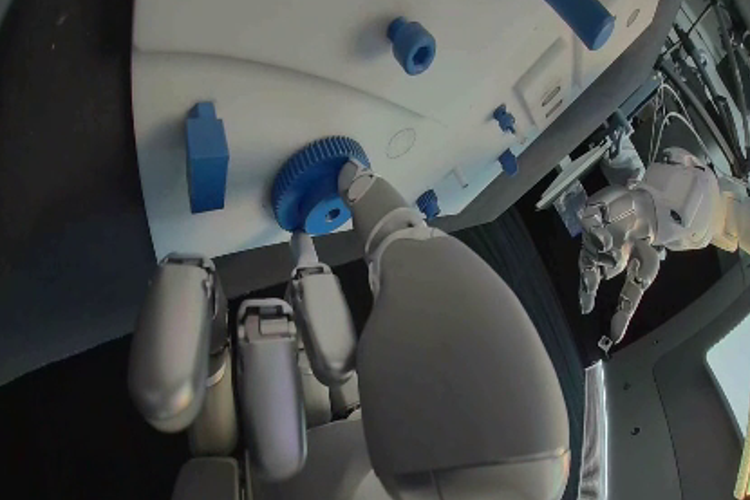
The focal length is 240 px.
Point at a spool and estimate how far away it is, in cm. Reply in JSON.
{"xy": [412, 44], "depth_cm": 6.1}
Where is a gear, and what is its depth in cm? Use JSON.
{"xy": [318, 185], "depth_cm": 11.8}
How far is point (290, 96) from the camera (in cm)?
8.3
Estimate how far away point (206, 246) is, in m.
0.12
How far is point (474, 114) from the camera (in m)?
0.16
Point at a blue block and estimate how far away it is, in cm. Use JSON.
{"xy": [206, 156], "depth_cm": 5.7}
